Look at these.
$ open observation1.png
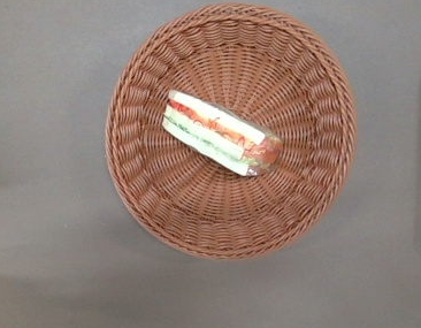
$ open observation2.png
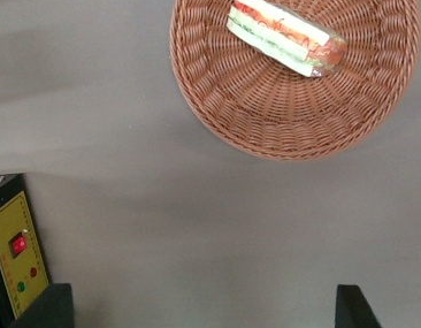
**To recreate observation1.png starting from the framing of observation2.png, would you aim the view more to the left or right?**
Right

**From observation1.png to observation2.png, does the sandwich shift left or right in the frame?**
Right

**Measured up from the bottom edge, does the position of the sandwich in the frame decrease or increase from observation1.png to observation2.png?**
Increase

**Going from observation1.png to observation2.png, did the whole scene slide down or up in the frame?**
Up

